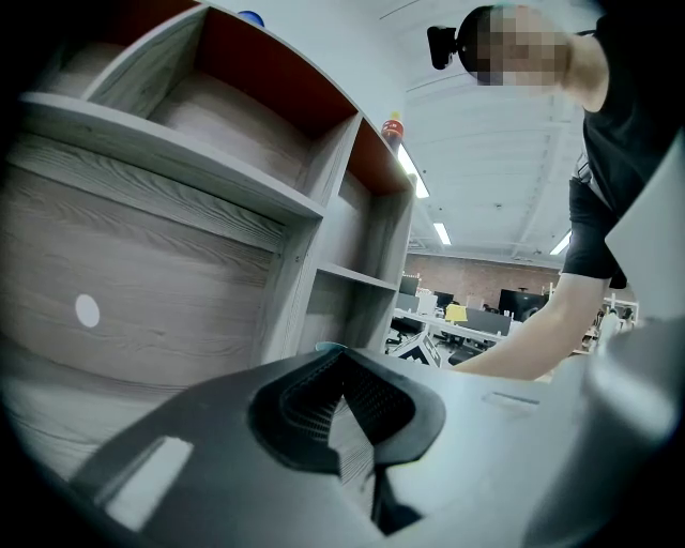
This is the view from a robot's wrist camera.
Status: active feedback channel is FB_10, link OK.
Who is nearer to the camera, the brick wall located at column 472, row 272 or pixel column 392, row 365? Pixel column 392, row 365.
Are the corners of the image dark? Yes, the corners fade to black around the wide-angle view.
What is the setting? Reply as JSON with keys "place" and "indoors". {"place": "office", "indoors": true}
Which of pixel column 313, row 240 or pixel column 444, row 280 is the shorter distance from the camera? Pixel column 313, row 240.
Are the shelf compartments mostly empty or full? The shelf compartments look mostly empty.
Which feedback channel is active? The active feedback channel is FB_10.
